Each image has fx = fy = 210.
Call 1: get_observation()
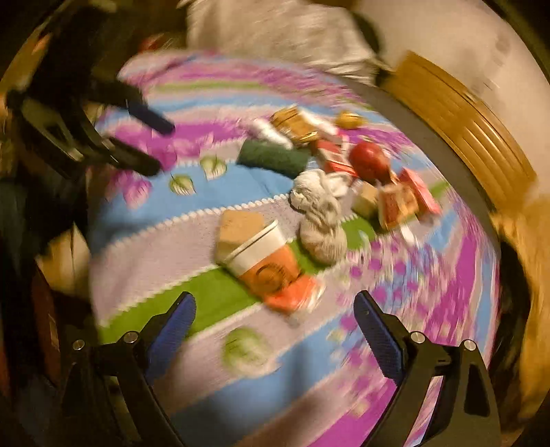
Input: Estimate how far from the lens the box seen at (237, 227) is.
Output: About 18.2 cm.
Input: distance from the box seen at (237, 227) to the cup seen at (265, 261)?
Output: About 4.0 cm.
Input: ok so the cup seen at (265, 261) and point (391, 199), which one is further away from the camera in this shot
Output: Point (391, 199).
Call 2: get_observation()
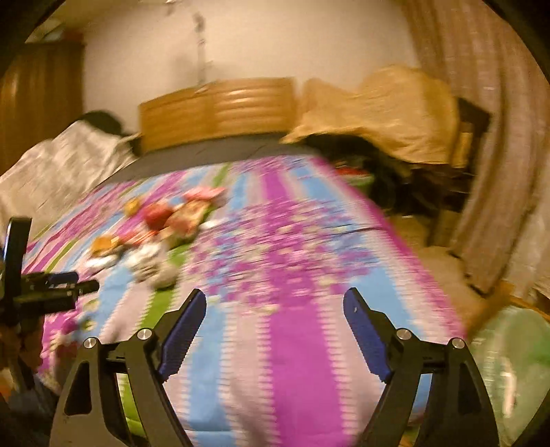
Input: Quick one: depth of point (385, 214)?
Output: About 139.0 cm.
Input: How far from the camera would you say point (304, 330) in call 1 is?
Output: About 17.9 cm.
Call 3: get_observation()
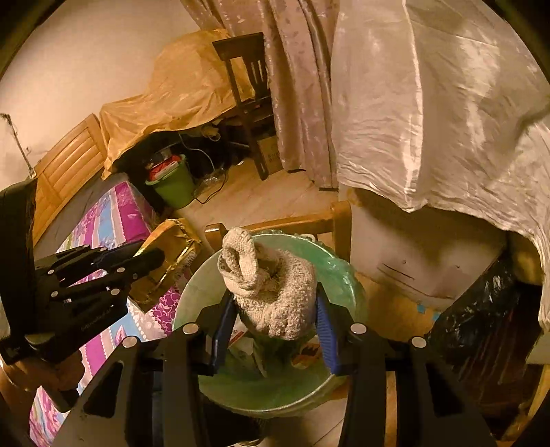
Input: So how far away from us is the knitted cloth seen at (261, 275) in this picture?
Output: About 10.5 cm.
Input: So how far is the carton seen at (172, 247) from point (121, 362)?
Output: About 14.4 cm.
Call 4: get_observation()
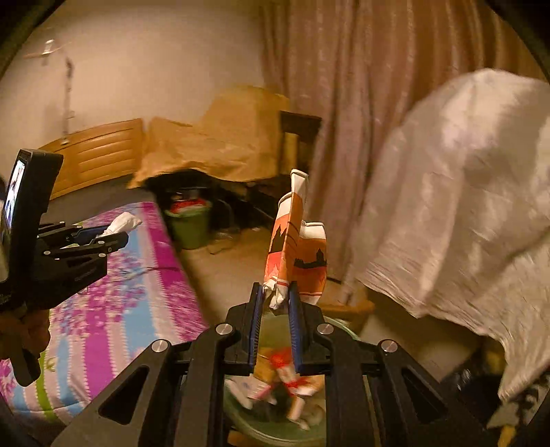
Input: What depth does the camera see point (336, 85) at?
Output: About 98.4 cm.
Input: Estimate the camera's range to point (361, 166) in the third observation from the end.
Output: About 129.9 cm.
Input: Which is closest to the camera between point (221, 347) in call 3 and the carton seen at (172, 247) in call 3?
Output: Point (221, 347) in call 3.
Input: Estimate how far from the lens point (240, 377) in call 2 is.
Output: About 18.3 cm.
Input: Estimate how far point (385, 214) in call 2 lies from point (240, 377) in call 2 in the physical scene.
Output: About 150.2 cm.
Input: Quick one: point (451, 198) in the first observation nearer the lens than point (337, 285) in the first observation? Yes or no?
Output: No.
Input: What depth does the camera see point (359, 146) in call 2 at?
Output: About 132.9 cm.
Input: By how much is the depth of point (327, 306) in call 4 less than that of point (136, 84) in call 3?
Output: 85.8 cm.
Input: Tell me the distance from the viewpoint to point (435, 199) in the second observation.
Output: About 106.0 cm.
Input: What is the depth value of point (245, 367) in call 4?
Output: About 6.5 cm.
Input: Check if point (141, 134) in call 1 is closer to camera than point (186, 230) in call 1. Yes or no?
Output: No.
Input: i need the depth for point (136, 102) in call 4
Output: About 138.5 cm.
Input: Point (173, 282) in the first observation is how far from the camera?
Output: About 16.5 cm.
